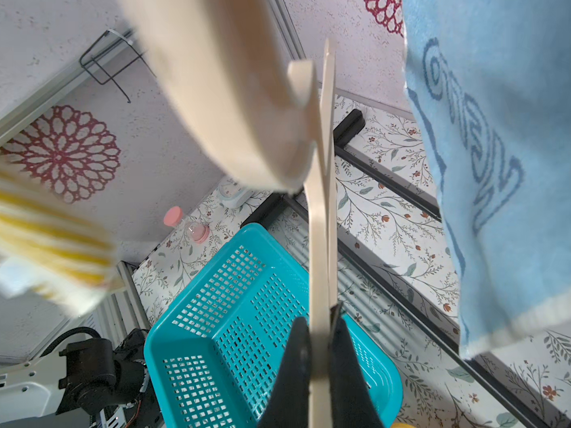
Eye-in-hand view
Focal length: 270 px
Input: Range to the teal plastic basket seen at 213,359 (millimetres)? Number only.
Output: 498
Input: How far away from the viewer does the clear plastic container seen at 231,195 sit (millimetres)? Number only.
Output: 686
